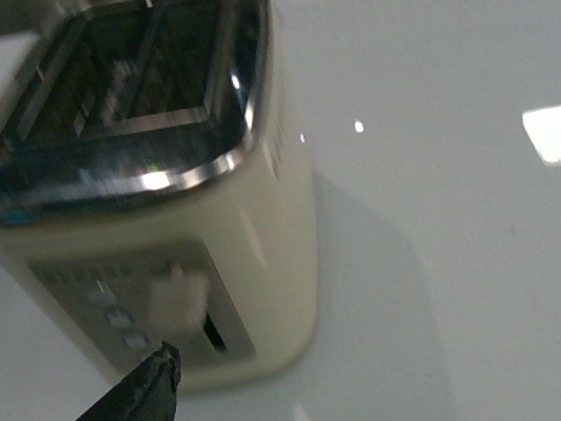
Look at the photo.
Operator: Is the point at (421, 12) or is the point at (183, 279) the farther one from the camera?
Robot: point at (421, 12)
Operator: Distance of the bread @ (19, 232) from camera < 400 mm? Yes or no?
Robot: Bread not found.
Operator: Give me the range from the camera to the point at (173, 245). Answer in millimeters. Number only.
Robot: 262
Operator: Does the cream toaster @ (142, 173) fall at a range of less than 340 mm from the camera? Yes or no?
Robot: Yes.
